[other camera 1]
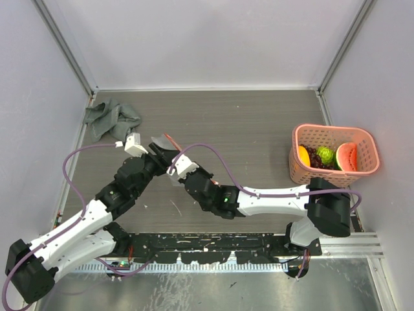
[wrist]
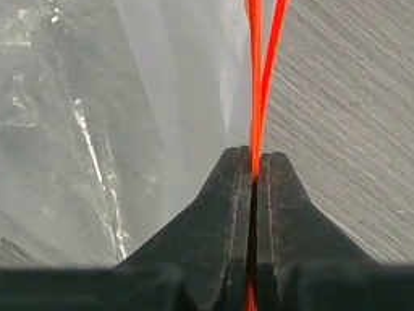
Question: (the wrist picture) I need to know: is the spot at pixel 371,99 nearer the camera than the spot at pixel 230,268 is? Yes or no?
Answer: No

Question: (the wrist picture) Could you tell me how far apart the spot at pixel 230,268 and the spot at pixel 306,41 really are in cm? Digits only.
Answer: 30.4

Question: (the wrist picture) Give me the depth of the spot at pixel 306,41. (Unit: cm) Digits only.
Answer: 37.1

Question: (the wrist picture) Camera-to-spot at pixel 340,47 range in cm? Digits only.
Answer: 37.9

